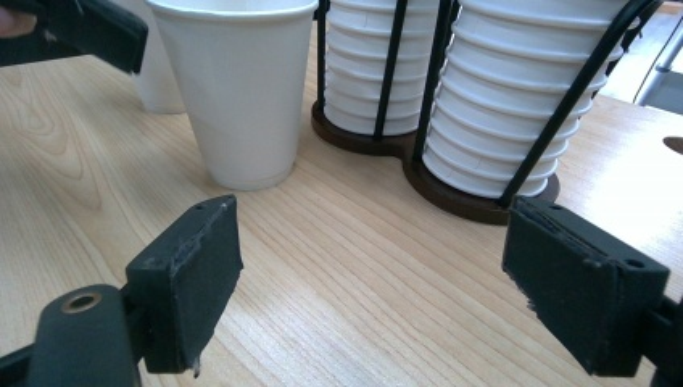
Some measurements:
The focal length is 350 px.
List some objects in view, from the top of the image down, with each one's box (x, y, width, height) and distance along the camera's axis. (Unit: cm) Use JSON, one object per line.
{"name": "white paper cup", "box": [148, 0, 171, 190], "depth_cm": 17.5}
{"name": "black wire lid holder", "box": [311, 0, 349, 224], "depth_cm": 26.6}
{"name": "white paper cup", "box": [114, 0, 71, 114], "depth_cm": 29.1}
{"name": "stacked white cup lid", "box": [424, 0, 203, 198], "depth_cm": 17.6}
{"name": "stacked white cup lid", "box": [324, 0, 114, 135], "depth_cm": 23.3}

